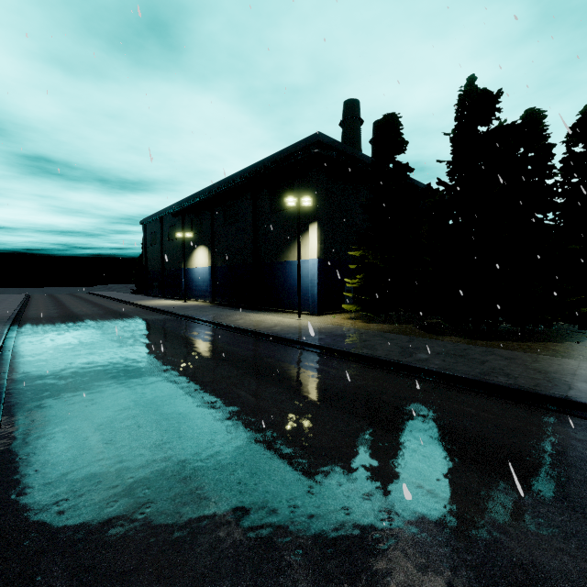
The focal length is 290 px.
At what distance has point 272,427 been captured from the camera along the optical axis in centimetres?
688

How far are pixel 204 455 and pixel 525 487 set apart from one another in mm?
5702

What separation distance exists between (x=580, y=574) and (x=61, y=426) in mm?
9586

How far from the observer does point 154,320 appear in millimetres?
24875

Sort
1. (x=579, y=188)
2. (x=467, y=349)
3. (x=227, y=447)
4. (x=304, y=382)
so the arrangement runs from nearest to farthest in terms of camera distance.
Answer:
1. (x=227, y=447)
2. (x=304, y=382)
3. (x=467, y=349)
4. (x=579, y=188)

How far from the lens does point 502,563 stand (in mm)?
3584

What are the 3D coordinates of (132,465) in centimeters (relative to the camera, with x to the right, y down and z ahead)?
(-302, 323, 551)

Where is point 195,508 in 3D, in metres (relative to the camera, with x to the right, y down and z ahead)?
(-1.49, 3.27, 4.46)

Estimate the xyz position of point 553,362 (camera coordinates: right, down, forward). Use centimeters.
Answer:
(986, 263, 1113)

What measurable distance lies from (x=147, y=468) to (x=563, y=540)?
6.47 meters

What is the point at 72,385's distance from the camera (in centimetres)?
969

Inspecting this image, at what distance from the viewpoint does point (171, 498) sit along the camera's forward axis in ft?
15.3

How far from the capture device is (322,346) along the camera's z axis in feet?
46.0

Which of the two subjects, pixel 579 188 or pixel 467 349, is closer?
pixel 467 349

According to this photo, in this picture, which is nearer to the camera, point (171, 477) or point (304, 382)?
point (171, 477)

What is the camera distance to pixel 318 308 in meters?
26.7

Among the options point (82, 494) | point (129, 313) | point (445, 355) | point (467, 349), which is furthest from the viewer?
point (129, 313)

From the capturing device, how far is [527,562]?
3.59m

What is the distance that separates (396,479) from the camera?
510 cm

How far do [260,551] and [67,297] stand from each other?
224 ft

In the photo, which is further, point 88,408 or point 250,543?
point 88,408

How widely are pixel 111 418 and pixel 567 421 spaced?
11.2m

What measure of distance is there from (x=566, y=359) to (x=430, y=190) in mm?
26072
